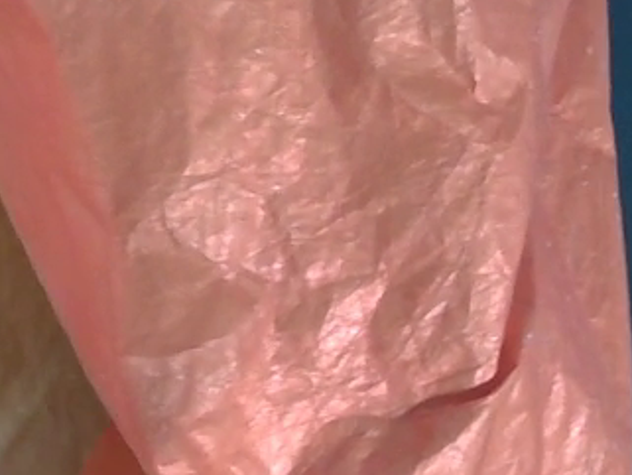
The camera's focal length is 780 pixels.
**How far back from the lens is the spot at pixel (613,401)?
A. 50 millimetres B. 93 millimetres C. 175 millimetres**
C

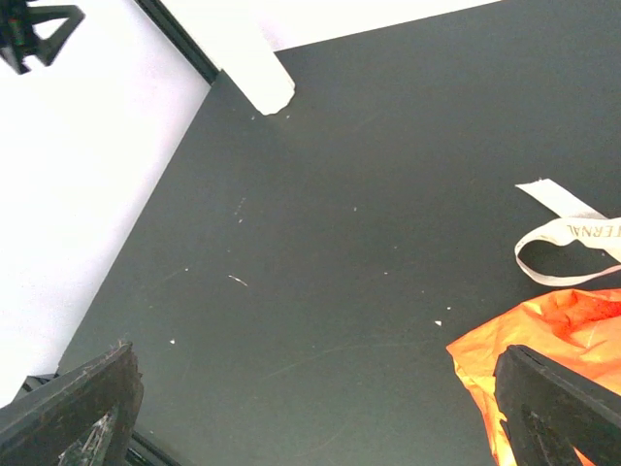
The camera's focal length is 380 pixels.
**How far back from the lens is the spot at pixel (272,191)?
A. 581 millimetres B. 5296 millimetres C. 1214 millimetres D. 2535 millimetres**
A

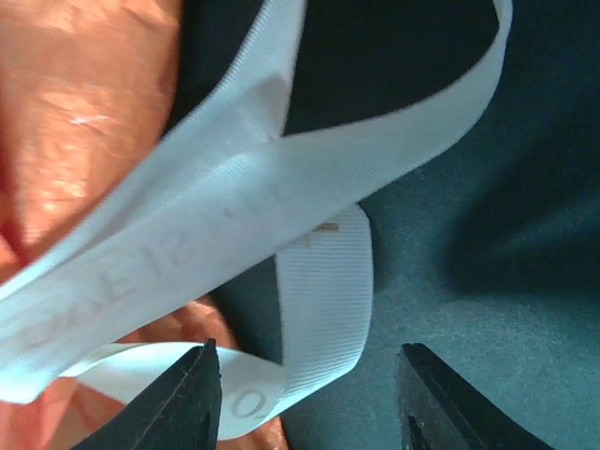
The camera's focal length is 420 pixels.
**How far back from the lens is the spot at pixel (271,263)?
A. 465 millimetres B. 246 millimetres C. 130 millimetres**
C

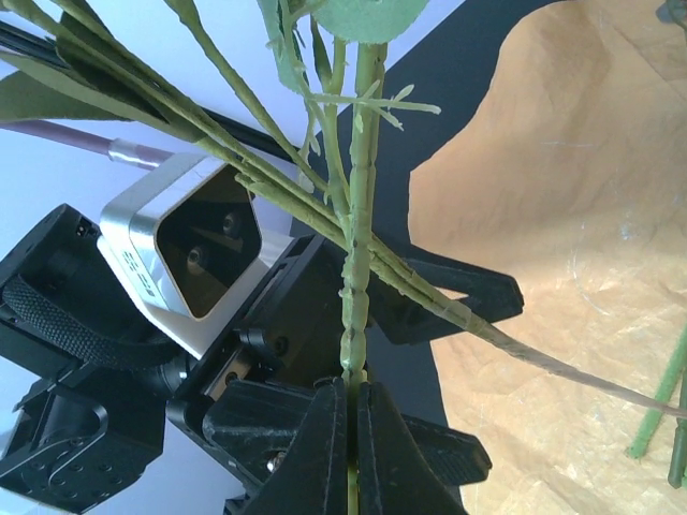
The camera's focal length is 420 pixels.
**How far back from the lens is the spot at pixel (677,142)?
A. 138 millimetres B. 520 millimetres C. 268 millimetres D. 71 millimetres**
C

